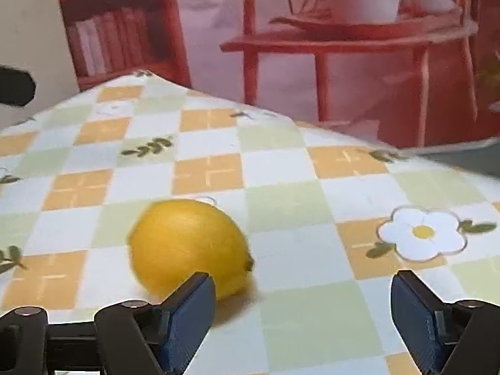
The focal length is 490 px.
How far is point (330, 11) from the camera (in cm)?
80.6
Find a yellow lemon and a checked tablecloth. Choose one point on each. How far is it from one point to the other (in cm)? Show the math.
Yellow lemon: at (188, 249), depth ≈ 23.4 cm
Checked tablecloth: at (457, 278), depth ≈ 26.2 cm
Gap across the image ≈ 14.5 cm
Depth gap = 26.2 − 23.4 = 2.8 cm
Total distance = √(gap across the image² + depth gap²) = √(14.5² + 2.8²) = 14.8 cm
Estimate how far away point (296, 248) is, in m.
0.297
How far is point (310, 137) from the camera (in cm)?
42.7
